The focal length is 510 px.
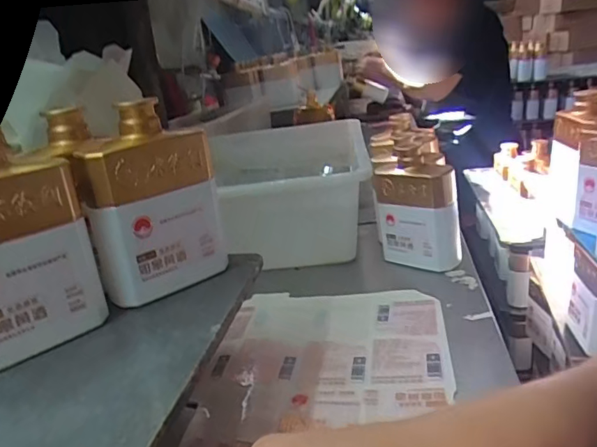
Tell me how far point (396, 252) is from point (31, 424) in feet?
1.72

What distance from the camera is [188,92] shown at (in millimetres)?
1640

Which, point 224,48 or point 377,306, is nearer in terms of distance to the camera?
point 377,306

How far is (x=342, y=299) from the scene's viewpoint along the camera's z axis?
2.147 ft

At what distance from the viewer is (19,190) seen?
0.35 meters

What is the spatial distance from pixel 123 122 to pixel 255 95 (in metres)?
1.20

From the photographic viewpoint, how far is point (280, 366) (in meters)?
0.54

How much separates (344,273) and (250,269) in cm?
29.2

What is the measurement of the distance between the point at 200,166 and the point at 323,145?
2.180 feet

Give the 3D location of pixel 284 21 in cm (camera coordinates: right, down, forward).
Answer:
(-6.1, -91.0, 229.6)

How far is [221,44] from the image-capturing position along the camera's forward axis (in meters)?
2.33

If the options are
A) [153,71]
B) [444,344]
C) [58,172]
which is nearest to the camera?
[58,172]

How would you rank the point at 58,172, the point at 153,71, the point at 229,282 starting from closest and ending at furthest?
1. the point at 58,172
2. the point at 229,282
3. the point at 153,71

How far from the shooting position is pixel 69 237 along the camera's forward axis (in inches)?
15.00

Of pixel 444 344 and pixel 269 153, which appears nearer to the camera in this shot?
pixel 444 344

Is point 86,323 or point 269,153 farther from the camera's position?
point 269,153

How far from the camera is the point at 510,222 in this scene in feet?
3.93

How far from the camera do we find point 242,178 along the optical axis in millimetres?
1234

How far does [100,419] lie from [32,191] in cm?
16.4

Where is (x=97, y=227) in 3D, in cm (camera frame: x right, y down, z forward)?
(-16.4, 0.3, 41.7)

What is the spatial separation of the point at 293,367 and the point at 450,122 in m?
1.56

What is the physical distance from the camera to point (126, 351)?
37.1 centimetres

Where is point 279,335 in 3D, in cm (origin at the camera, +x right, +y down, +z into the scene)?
(-2.2, 13.0, 59.0)
